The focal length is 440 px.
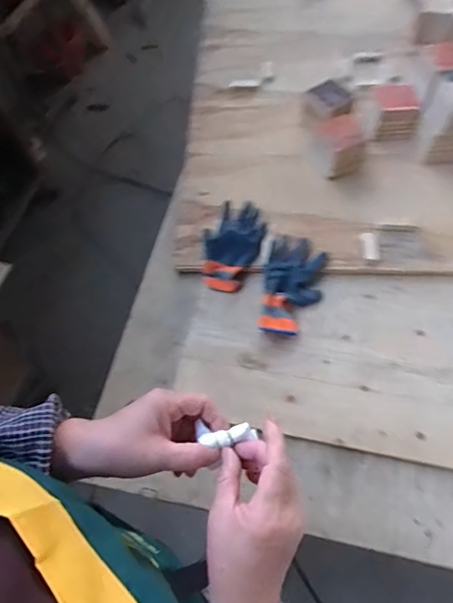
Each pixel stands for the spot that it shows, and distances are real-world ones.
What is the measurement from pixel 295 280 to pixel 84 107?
0.804 m

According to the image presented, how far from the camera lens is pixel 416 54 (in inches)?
39.92

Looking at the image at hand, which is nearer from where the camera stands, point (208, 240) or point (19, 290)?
point (208, 240)

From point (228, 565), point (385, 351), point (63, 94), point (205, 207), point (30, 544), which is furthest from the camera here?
point (63, 94)

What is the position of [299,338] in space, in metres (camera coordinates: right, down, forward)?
(0.131, 0.067, 0.795)

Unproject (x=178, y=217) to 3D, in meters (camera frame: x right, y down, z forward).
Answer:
(-0.095, -0.166, 0.871)

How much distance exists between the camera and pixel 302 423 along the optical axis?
2.446 feet

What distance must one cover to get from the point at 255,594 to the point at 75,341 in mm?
1406

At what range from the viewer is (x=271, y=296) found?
798 millimetres

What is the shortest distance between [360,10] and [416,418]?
110.4 cm

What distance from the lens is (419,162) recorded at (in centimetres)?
91.5

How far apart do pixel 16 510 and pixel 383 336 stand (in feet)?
2.245

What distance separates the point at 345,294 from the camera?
0.828m

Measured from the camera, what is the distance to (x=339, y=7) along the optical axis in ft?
3.975

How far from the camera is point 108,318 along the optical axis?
164.4 cm

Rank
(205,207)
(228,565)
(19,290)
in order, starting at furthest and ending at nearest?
(19,290), (205,207), (228,565)

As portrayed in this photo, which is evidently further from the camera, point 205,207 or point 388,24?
point 388,24

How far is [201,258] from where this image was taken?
0.840m

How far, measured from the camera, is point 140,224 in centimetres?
151.8

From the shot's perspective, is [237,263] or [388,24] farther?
[388,24]

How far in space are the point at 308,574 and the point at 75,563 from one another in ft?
3.943

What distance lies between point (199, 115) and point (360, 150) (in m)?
0.350

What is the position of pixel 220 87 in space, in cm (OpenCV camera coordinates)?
(-1.4, -46.6, 96.0)
